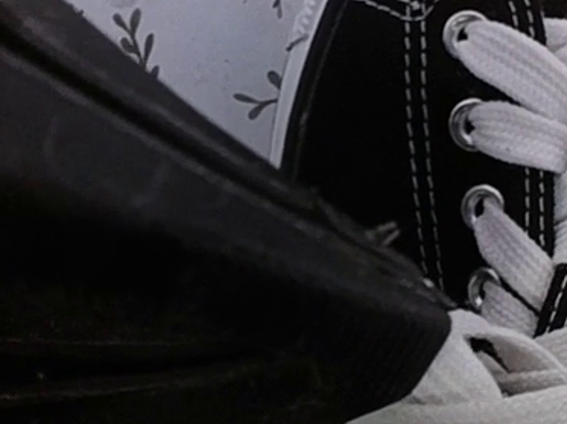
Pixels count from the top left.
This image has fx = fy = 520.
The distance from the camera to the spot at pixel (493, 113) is 0.084 m.
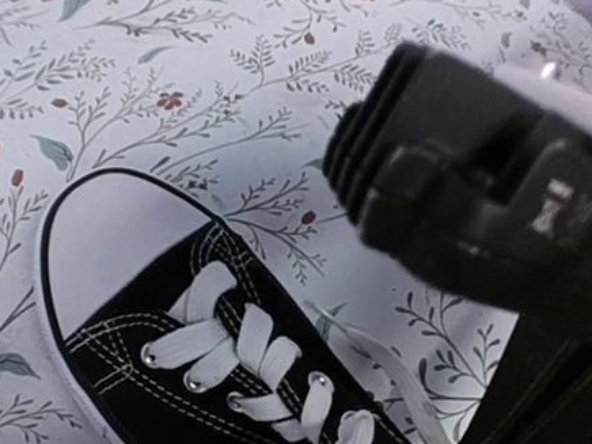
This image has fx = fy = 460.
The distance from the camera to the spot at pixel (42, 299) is 0.152 m.
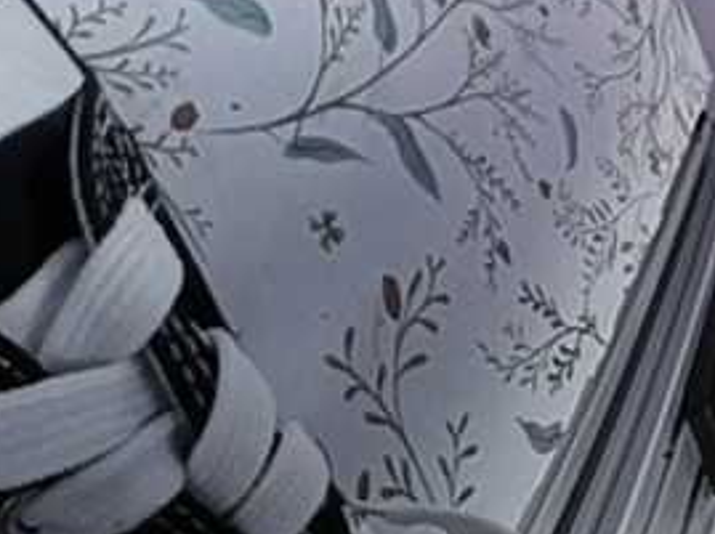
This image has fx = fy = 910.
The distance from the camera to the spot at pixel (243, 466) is 0.106 m.
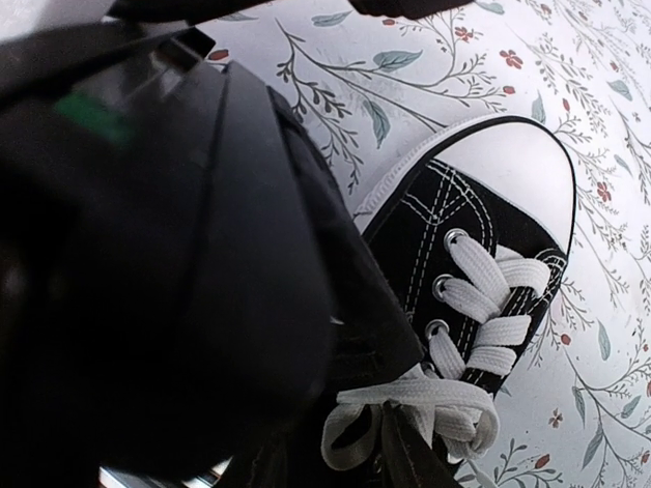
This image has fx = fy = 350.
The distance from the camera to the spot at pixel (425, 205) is 0.125 m.
